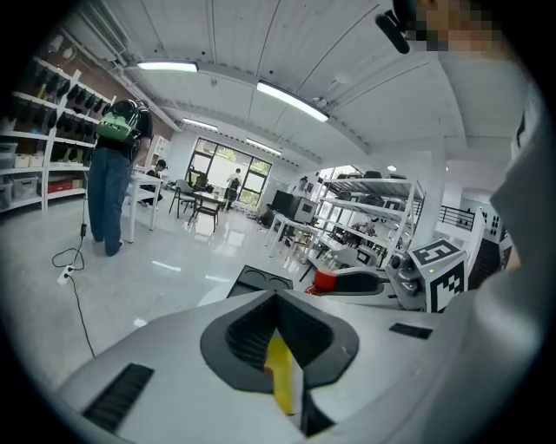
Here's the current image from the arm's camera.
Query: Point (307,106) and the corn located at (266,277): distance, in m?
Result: I don't see any corn in this image.
Query: Point (254,173) is further than point (279,110) by how much, in m?
Result: 2.26 m
Query: The red cap located at (326,280) and point (332,290): distance, in m?
Result: 0.02 m
